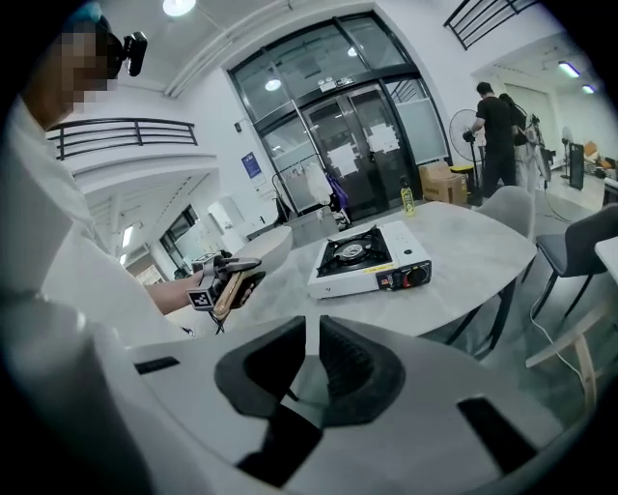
From the viewpoint of this shot, is the stove under 0.5 m away? (Y/N)
Y
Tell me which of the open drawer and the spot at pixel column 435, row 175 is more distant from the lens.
This photo doesn't show any open drawer.
